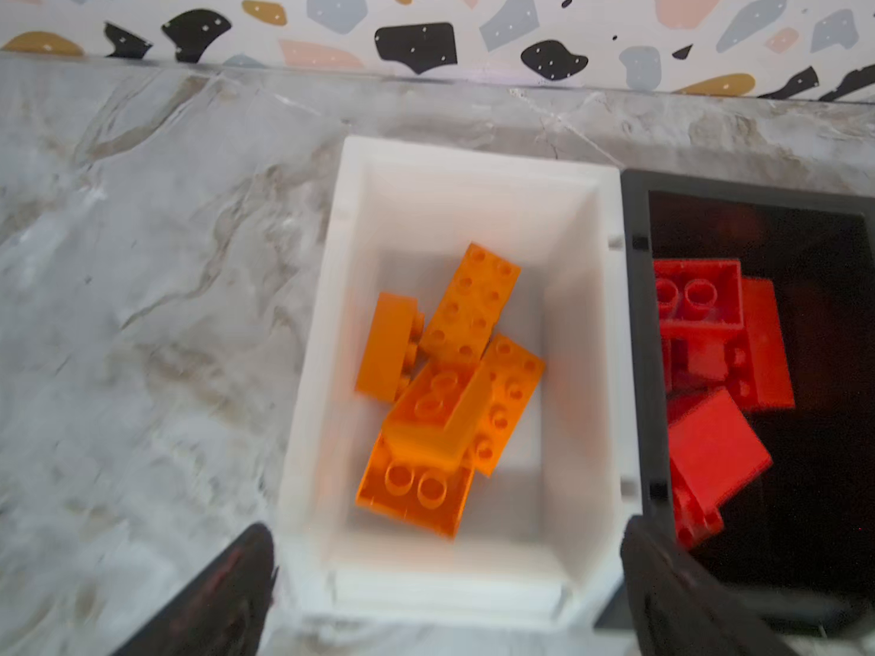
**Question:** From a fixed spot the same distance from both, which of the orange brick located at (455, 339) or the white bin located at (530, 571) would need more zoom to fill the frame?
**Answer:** the orange brick

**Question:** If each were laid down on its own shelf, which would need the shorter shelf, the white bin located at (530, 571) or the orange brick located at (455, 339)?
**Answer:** the orange brick

